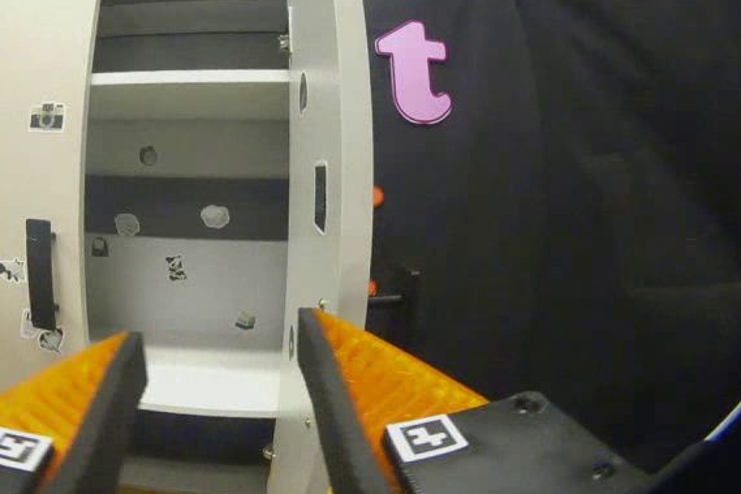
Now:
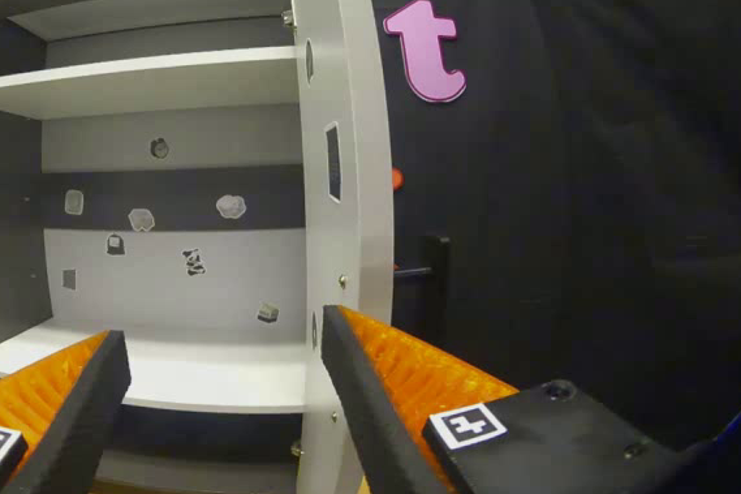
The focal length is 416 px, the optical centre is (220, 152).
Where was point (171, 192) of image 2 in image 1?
[157, 199]
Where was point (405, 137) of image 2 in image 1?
[388, 158]
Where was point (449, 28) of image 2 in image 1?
[440, 51]
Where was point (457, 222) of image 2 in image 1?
[434, 240]
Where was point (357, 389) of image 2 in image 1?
[323, 396]
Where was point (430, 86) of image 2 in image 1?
[416, 108]
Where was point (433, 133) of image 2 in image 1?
[415, 155]
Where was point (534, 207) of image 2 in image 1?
[510, 229]
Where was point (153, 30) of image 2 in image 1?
[149, 39]
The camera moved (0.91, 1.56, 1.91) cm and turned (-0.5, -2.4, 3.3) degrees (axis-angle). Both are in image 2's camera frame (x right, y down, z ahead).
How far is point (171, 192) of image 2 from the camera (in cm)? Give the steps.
Same point in image 1: (157, 199)
Lens distortion: small
Corrected for the turn = (157, 199) rotated by (0.5, 2.4, -3.3) degrees = (177, 198)
Parallax in x = 177 - 171 = 6 px, too small to triangulate
Estimated depth ≈ 71.9 cm
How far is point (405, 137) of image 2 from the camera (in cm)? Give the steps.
Same point in image 1: (388, 158)
Lens distortion: too large to triangulate
Estimated depth ≈ 84.9 cm
